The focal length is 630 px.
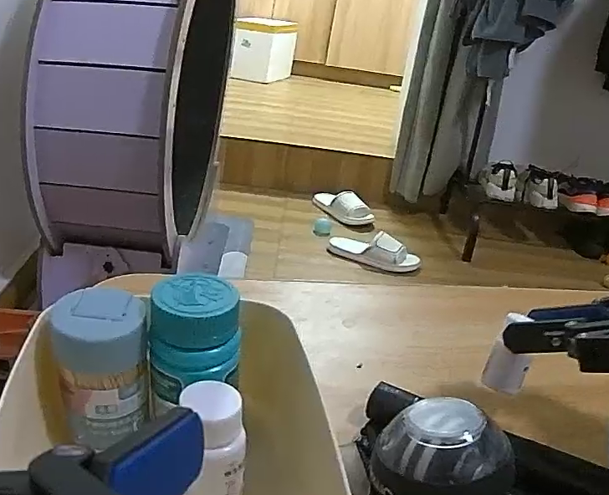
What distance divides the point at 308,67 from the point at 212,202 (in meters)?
1.721

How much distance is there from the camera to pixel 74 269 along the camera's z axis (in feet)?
4.027

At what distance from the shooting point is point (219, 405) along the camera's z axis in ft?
0.888

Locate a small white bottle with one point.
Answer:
(213,446)

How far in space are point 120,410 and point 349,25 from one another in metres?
3.362

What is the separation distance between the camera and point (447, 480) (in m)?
0.263

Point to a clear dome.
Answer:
[443,462]

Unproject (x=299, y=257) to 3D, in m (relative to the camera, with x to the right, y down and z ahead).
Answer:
(-0.016, 0.027, 1.760)

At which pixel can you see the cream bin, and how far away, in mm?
(326,458), 246 mm

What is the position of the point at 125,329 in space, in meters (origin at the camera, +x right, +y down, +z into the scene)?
(-0.084, 0.037, 0.280)

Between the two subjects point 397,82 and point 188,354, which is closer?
point 188,354

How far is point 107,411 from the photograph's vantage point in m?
0.289

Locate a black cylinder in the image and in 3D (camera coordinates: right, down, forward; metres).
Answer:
(552, 471), at (0.131, 0.122, 0.303)

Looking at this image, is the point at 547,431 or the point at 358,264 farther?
the point at 358,264

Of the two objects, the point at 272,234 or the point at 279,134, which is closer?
the point at 272,234

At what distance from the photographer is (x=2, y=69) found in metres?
1.099

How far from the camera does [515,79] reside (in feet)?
6.511

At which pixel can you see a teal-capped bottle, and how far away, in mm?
(194, 337), 282 mm

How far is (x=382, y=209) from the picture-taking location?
7.078 ft

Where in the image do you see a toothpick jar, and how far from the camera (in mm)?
[98, 366], 277 mm

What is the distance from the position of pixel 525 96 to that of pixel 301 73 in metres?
1.747

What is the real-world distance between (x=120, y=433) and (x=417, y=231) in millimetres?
1778

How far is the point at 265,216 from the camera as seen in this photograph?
6.518 ft
